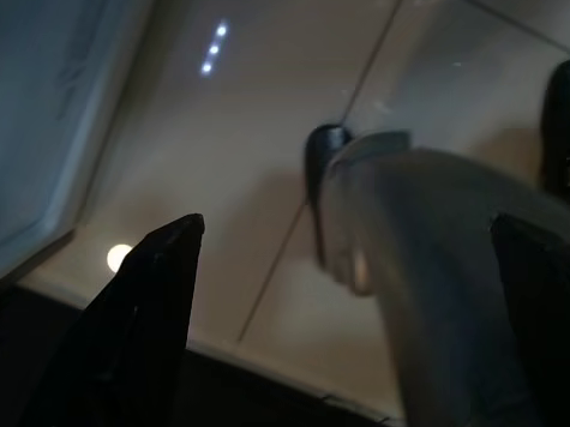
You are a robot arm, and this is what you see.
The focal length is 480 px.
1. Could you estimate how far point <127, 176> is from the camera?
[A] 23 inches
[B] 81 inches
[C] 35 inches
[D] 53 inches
A
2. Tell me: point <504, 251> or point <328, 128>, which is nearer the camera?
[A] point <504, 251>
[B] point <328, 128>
A
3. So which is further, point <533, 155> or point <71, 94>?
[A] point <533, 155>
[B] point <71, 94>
A
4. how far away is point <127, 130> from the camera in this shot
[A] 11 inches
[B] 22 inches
B
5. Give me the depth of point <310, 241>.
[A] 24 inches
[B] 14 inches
A
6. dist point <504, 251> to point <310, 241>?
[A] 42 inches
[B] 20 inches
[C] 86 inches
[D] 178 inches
B
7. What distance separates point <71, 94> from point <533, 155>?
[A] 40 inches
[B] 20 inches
B
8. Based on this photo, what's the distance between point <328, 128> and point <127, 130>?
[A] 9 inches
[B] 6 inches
A
